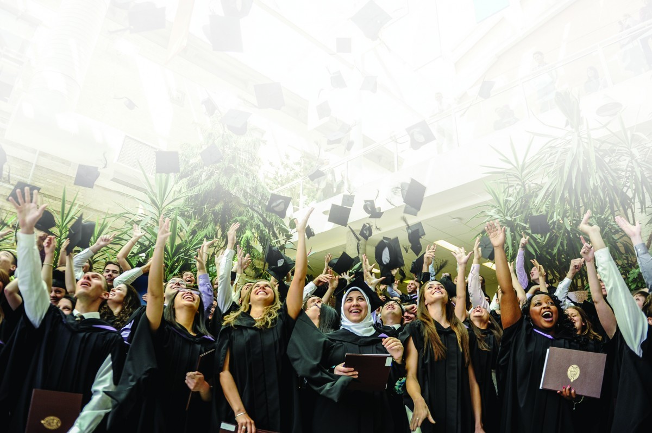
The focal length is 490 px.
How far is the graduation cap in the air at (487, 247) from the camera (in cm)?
482.2
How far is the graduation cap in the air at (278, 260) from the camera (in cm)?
387.5
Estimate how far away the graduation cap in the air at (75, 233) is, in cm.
366.0
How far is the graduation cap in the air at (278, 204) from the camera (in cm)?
477.0
